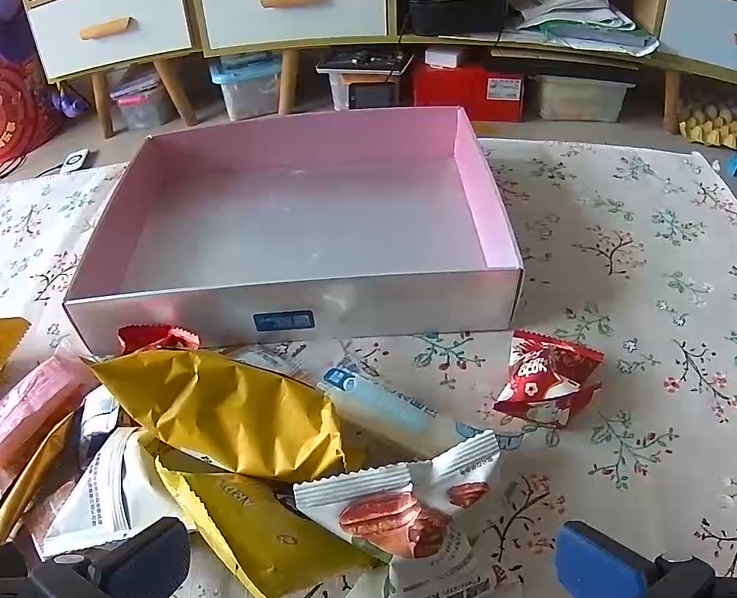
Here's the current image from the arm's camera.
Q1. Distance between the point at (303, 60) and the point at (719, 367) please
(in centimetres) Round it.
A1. Approximately 109 centimetres.

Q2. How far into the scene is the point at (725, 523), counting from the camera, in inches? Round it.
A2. 9 inches from the camera.

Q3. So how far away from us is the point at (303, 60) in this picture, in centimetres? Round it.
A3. It's 116 centimetres away.

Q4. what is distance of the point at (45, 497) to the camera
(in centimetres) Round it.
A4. Looks like 24 centimetres.

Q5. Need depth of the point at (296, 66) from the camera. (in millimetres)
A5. Roughly 1129 millimetres from the viewpoint.

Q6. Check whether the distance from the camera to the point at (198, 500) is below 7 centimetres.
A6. no

